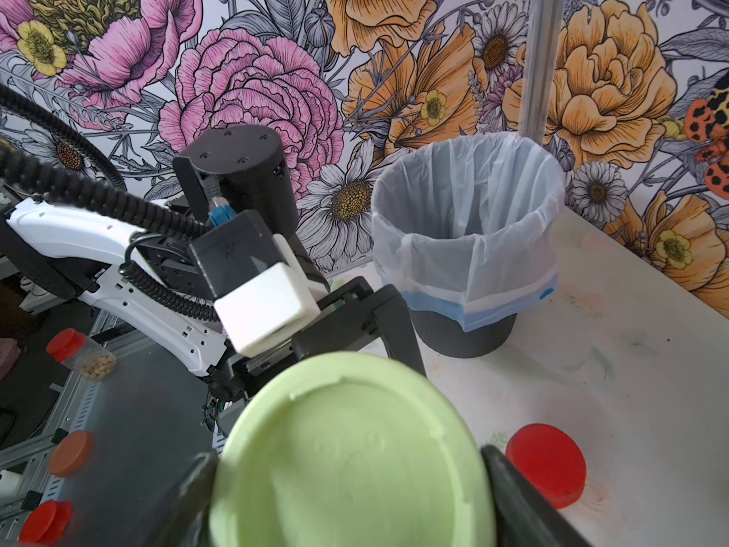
- which one is more distant the point at (483, 249) or the point at (41, 470)
- the point at (41, 470)
- Can you measure the loose red lid @ (546, 463) to the point at (65, 182)? A rough figure will do.
- ~412 mm
- What's the depth of the point at (513, 40) in this frame? A rough figure will do.
- ~626 mm
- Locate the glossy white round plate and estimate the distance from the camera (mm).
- not found
